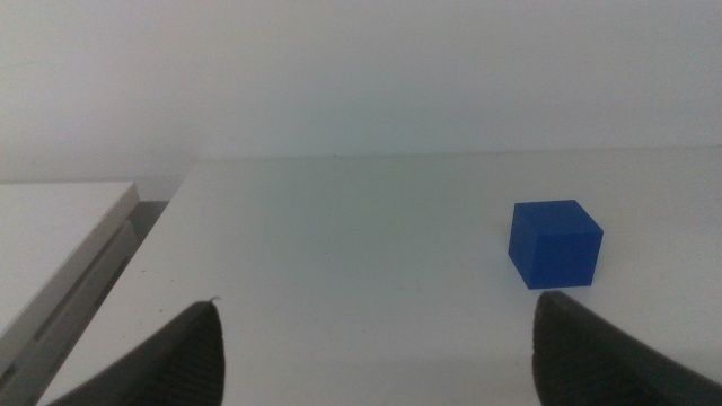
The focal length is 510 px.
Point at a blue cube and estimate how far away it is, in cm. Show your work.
Position in the image: (555, 241)
Opposite edges: (508, 247), (601, 241)
Size in the image = √((601 - 508)² + (247 - 241)²) = 93 px
True size ≈ 7.3 cm
Depth = focal length · true size / size in the image = 510 · 7.3 / 93 = 40.0 cm
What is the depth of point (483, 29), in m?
0.558
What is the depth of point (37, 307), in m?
0.405
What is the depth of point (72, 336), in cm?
44.5
